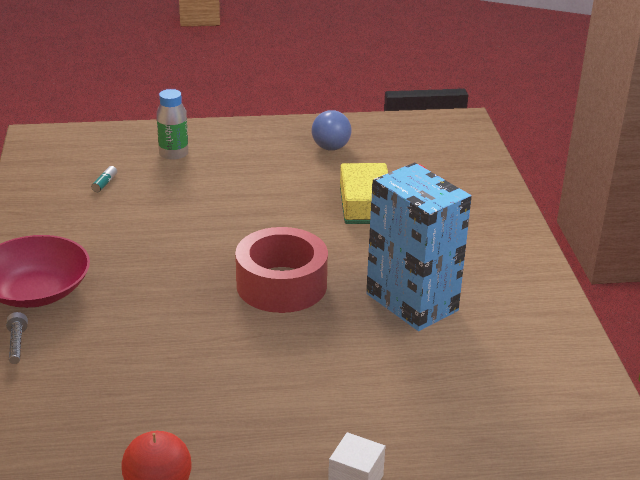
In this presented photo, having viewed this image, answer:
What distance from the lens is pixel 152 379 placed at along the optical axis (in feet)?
3.819

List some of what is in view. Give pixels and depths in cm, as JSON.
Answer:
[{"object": "box", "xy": [417, 245], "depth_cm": 118.8}]

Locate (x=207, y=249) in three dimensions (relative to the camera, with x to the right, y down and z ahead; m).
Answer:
(-0.141, 0.012, 1.370)

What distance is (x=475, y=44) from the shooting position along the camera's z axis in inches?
162.16

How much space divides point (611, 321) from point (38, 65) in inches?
87.96

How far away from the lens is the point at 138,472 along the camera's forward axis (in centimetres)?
98.9

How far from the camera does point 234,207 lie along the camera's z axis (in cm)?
145.4

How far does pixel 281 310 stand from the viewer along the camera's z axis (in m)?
1.263

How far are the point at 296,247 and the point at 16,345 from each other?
0.346 m

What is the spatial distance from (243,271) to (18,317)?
25.5cm

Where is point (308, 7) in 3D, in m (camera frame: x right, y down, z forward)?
(-0.046, -0.931, 4.391)

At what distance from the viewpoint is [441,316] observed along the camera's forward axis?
1.257m

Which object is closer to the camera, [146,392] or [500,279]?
[146,392]

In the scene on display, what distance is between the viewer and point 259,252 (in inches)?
51.79

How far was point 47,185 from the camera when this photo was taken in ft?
4.892

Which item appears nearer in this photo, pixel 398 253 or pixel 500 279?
pixel 398 253

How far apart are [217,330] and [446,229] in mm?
281

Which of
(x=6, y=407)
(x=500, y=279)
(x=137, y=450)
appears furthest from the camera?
(x=500, y=279)
